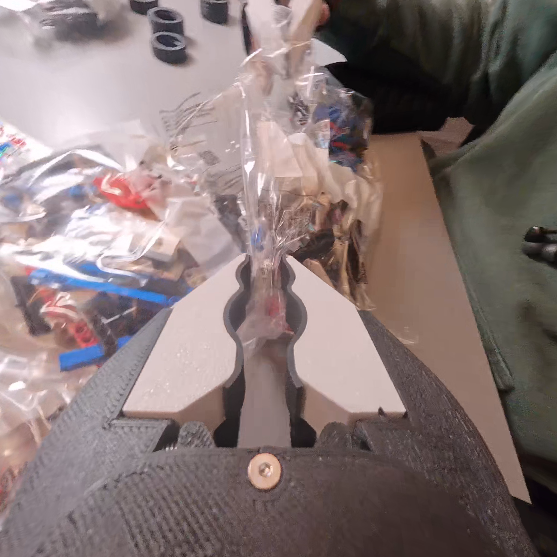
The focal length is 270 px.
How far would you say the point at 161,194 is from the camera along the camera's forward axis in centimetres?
19.5

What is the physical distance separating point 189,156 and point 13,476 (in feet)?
0.76

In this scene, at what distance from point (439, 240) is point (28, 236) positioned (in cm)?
33.2

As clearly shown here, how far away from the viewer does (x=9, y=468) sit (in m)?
0.13

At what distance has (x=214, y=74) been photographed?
341mm

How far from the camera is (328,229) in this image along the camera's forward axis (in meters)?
0.16

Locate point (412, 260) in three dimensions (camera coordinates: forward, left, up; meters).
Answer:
(0.260, -0.123, 0.016)

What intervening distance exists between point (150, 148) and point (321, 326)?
0.21 meters

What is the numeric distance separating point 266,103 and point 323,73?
0.08 metres

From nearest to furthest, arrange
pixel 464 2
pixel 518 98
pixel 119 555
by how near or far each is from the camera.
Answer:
pixel 119 555 < pixel 518 98 < pixel 464 2

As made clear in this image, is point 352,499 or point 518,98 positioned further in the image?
point 518,98

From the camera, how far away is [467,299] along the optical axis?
0.820ft

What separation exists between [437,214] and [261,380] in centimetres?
25.1

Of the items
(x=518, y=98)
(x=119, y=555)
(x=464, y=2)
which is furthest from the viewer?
(x=464, y=2)

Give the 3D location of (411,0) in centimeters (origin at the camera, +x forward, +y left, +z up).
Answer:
(32.4, -14.8, 31.3)

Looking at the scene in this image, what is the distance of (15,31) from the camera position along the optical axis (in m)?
0.31

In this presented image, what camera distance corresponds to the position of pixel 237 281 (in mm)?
109

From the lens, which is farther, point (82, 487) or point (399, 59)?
point (399, 59)

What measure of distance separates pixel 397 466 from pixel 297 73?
0.23 meters

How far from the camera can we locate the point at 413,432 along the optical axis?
61mm

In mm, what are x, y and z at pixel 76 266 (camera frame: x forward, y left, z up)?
(158, 121, 7)

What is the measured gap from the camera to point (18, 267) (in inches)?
5.96

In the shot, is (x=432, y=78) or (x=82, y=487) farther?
(x=432, y=78)
